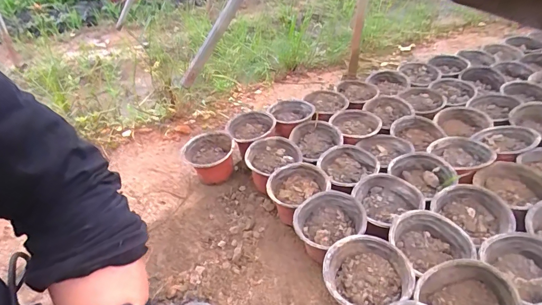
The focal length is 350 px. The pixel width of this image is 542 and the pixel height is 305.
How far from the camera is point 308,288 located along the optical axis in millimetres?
473

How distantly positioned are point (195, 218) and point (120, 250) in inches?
13.62

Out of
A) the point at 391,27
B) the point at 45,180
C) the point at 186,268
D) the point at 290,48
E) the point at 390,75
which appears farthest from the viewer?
the point at 391,27

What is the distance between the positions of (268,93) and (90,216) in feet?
2.753

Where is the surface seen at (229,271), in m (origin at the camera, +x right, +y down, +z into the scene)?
(-0.061, 0.172, 0.503)

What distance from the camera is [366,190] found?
545 millimetres

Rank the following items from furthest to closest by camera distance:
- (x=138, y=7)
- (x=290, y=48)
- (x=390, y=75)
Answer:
(x=138, y=7)
(x=290, y=48)
(x=390, y=75)

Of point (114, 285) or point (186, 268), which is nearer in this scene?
point (114, 285)

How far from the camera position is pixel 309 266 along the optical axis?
500 millimetres

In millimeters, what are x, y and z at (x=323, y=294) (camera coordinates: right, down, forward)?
(69, 190, 464)

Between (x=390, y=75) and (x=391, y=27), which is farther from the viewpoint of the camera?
(x=391, y=27)

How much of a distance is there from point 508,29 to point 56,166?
2.110 metres

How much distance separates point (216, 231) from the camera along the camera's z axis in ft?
1.893

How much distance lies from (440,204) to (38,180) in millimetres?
503

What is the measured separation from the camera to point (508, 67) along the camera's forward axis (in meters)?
0.929

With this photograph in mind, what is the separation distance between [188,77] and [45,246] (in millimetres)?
610

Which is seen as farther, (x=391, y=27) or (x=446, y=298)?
(x=391, y=27)

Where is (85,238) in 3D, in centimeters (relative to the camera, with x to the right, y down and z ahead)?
(-13.3, 6.2, 25.0)

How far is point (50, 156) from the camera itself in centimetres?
24.8

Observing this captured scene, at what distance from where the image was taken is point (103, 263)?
254mm

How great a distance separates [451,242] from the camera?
46.2 centimetres

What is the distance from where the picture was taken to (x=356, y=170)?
0.608 meters

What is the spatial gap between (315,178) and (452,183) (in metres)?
0.208
